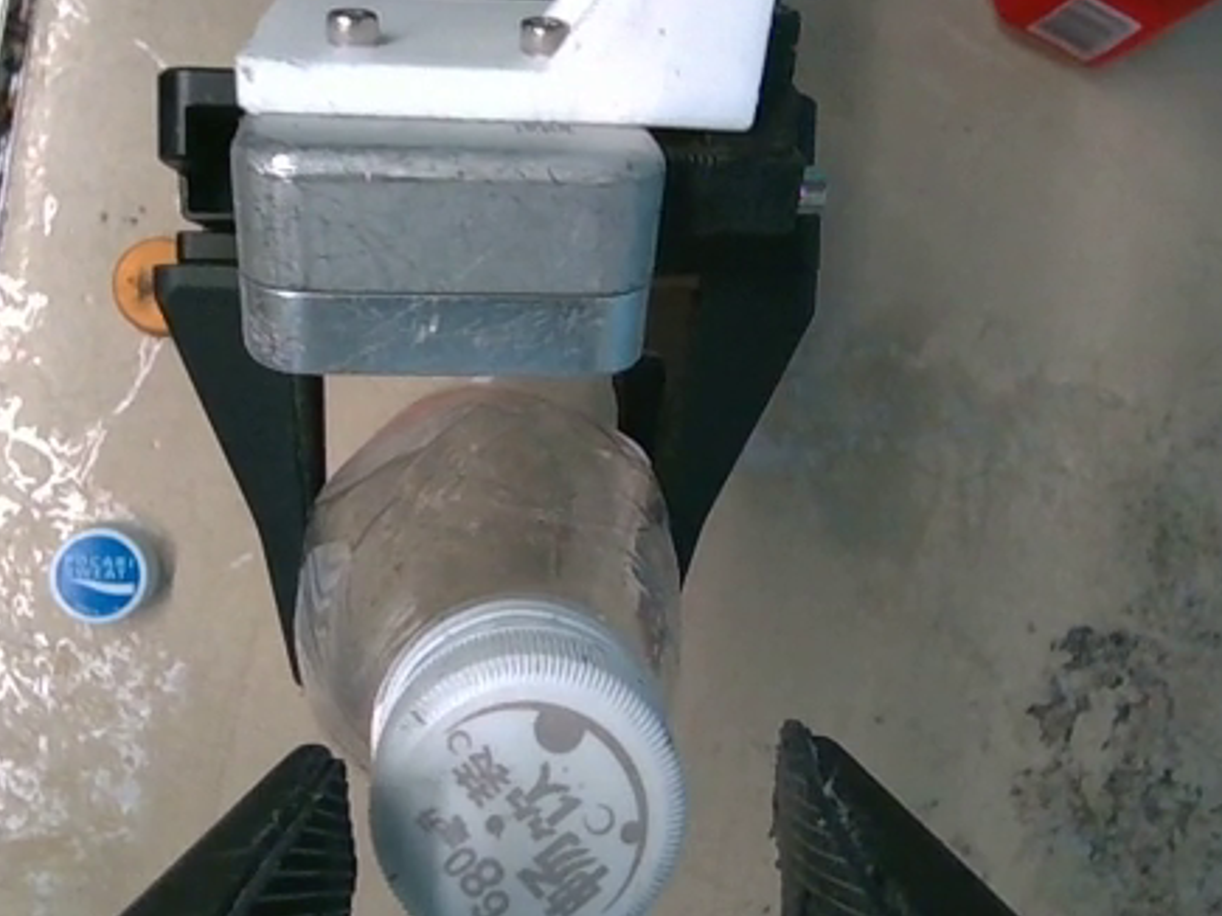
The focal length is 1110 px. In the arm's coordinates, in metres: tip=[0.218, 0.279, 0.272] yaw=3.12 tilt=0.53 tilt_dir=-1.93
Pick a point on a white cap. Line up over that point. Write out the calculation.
White cap: pixel (529, 816)
Spot straight below the gripper: (559, 790)
Offset right in the image: about -0.002 m
Offset up in the image: about -0.003 m
Image right, in the arm's axes = (cos(yaw), sin(yaw)) = (cos(3.12), sin(3.12)) = (-1.000, 0.022)
Image up, in the arm's axes = (-sin(yaw), cos(yaw)) = (-0.022, -1.000)
Move = offset right * image right + offset up * image up = -0.002 * (-1.000, 0.022) + (-0.003) * (-0.022, -1.000) = (0.002, 0.003) m
Goal = tip + move = (0.218, 0.279) + (0.002, 0.003) = (0.220, 0.282) m
Length of the move = sqrt(0.002^2 + 0.003^2) = 0.004 m
Lined up before the move (within 0.02 m)? 0.004 < 0.02, so yes
